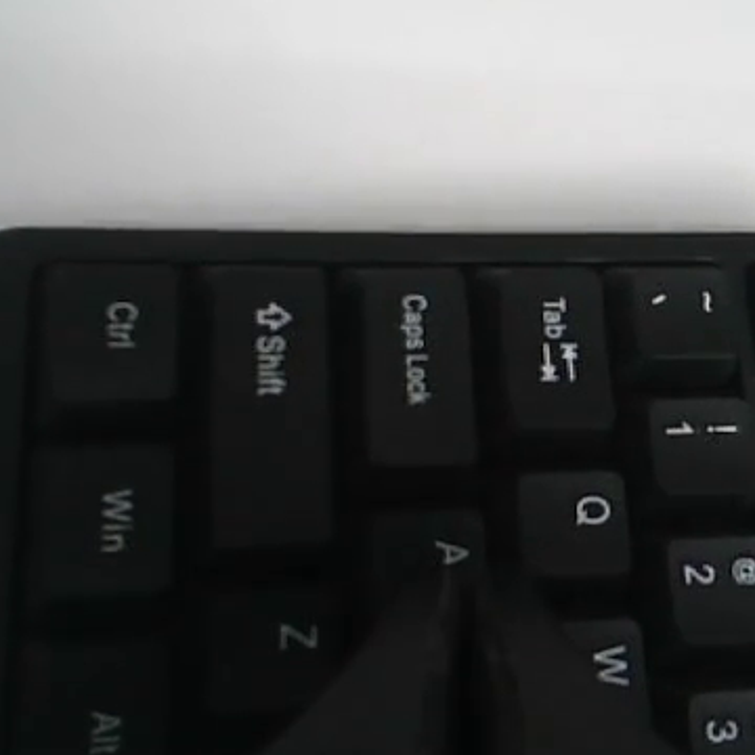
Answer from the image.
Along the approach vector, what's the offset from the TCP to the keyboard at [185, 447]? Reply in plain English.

Along the gripper's pointing direction, the keyboard at [185, 447] lies ahead of the fingertips by 18 mm.

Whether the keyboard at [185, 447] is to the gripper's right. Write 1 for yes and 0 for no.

0

